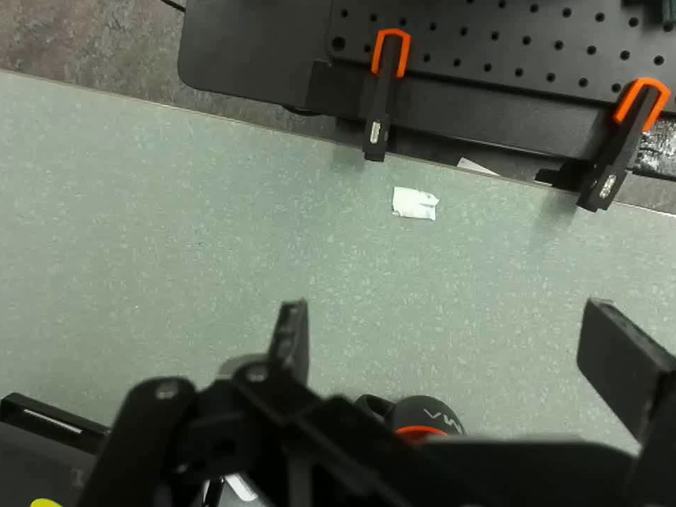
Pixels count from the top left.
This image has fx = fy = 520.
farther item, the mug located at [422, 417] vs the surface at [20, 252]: surface at [20, 252]
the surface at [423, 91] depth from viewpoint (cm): 46.3
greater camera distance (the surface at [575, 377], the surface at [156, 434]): surface at [575, 377]
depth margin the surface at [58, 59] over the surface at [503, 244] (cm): 101.8
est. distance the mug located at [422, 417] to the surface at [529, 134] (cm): 25.9
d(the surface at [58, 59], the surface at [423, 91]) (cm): 140.6
